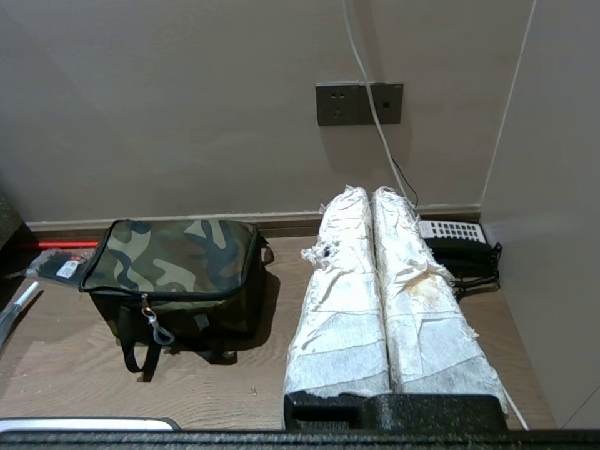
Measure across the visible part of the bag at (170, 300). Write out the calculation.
Real size ≈ 31.7 cm
Opposite edges: (92, 300), (262, 300)
Size in pixels = 262 - 92 = 170 px
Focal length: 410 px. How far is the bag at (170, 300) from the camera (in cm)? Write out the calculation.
Depth = focal length × real size / size in pixels = 410 × 31.7 / 170 = 76.5 cm
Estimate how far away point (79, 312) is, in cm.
91.8
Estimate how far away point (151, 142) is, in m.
0.88
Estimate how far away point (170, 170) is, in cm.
93.0
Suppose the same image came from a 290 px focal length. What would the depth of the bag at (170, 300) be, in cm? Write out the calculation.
Depth = focal length × real size / size in pixels = 290 × 31.7 / 170 = 54.1 cm
